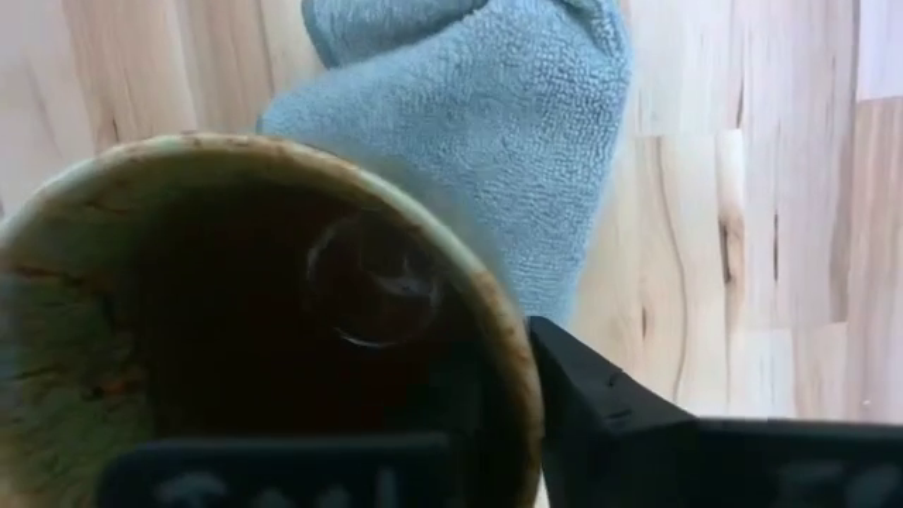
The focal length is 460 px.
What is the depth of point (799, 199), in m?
0.19
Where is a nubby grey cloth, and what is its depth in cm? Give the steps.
Location: (471, 86)
Edges: (301, 84), (609, 167)
Size in the image = sqrt((609 - 301)**2 + (167 - 84)**2) = 319 px
Actual size ~ 11.4 cm
Distance = focal length * actual size / size in the image = 460 * 11.4 / 319 = 16.4 cm
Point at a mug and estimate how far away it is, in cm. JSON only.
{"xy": [256, 291], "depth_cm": 14.9}
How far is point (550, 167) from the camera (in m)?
0.16
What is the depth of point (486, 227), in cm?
16.7
